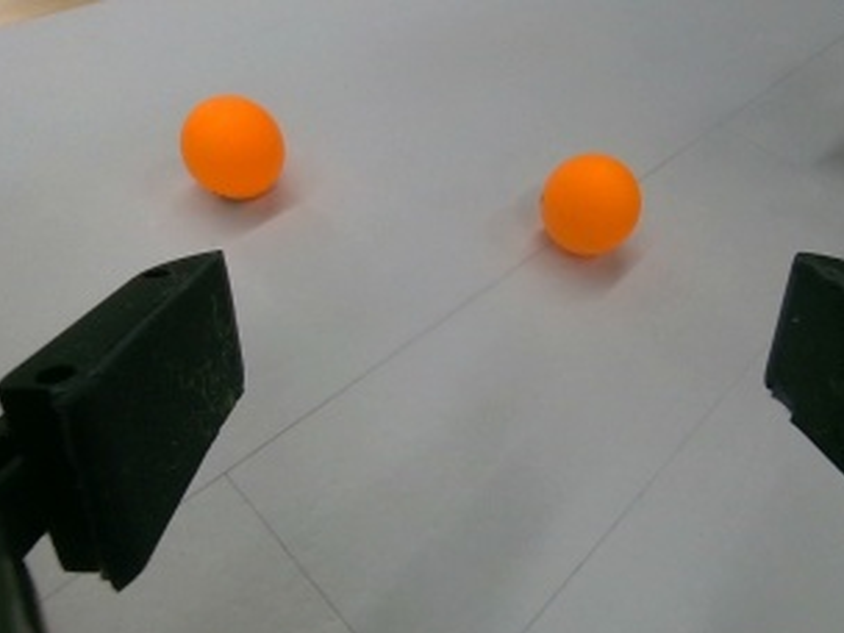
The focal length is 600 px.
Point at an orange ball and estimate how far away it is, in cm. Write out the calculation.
Location: (231, 134)
Edge pixels: (181, 147), (284, 147)
Span in the image = 284 - 181 = 103 px
Actual span ≈ 3.8 cm
Depth = focal length × actual span / span in the image = 600 × 3.8 / 103 = 22.1 cm
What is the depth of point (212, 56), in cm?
32.2
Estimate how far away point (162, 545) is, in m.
0.162
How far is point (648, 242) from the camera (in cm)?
26.4
